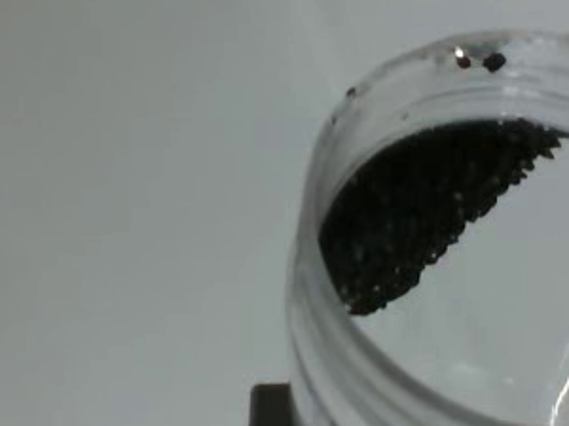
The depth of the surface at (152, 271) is 94.8 cm.
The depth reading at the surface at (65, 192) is 94.5 cm.
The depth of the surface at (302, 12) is 91.4 cm.
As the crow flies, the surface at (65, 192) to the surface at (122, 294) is 9.6 cm.
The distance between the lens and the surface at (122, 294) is 94.9 cm.
